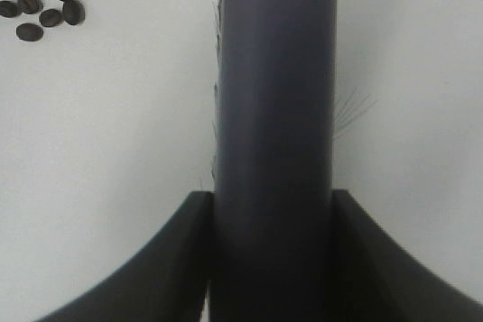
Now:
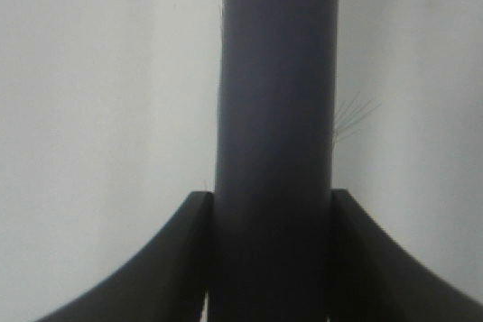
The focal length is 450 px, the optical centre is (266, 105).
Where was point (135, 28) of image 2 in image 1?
[465, 180]
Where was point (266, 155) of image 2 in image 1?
moved
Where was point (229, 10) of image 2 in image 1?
moved
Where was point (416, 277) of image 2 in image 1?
on the gripper
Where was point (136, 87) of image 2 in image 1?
[447, 238]
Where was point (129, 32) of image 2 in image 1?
[458, 183]
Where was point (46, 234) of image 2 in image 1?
out of view
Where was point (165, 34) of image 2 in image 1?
out of view
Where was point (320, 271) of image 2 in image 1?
on the gripper
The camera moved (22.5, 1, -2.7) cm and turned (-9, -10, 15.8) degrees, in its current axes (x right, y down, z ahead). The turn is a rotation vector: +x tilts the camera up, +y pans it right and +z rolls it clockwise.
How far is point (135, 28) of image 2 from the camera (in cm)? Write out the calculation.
Match in image 1: (465, 180)
Lens distortion: small
Without the rotation = (465, 180) rotated by (9, 10, -15.8) degrees = (571, 39)
Shift in x = 571 - 135 = 436 px
Pixels from centre = 571 - 266 = 305 px
Depth = (focal length * move right - pixels from centre * move ahead) / shift = (450 * 22.5 - 305 * (-2.7)) / 436 = (10125 - (-823.5)) / 436 = 10948.5 / 436 = 25.1 cm
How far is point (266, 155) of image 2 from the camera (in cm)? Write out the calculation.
Match in image 1: it moved, so can't triangulate
Depth by eye ~ 9.8 cm
